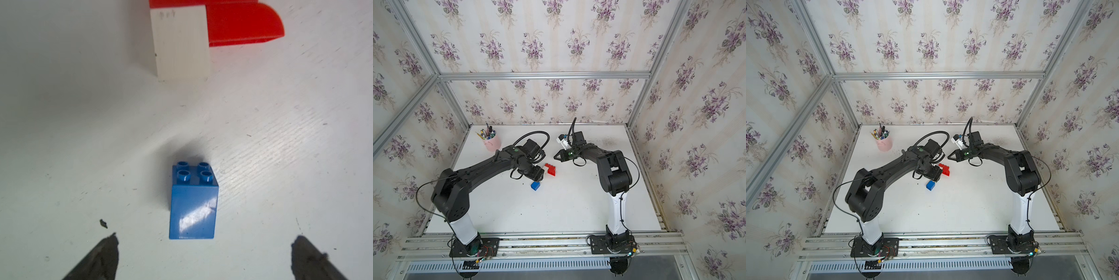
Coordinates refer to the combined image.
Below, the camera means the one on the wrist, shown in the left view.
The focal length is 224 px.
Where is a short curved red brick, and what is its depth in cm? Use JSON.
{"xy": [243, 25], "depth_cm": 13.5}
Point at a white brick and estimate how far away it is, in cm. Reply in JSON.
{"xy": [179, 43], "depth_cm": 13.2}
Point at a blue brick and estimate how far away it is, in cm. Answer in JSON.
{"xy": [193, 202], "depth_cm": 14.9}
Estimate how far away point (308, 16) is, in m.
0.170
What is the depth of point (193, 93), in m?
0.169
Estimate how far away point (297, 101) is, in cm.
18.2
